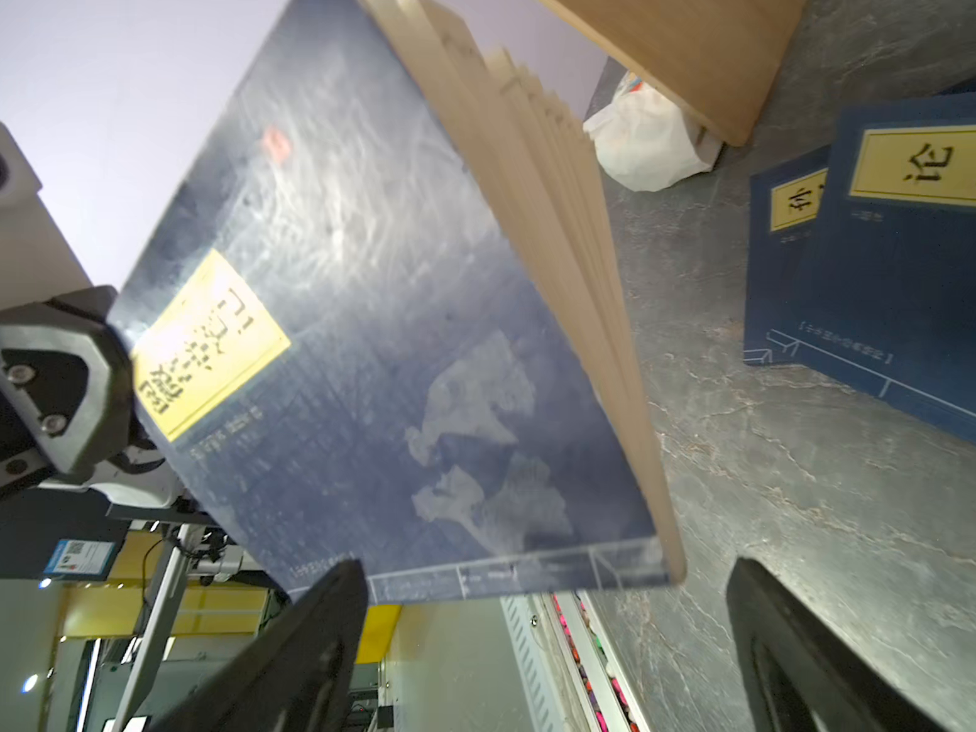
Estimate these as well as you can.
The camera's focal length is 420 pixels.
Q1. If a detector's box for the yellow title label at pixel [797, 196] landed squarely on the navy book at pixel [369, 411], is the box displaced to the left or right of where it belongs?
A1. left

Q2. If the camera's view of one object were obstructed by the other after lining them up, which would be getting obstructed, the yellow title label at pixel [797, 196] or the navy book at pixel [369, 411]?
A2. the yellow title label

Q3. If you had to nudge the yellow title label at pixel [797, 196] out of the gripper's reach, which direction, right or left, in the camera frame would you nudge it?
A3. right

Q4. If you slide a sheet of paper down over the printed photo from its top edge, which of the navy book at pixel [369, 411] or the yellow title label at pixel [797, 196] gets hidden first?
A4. the yellow title label

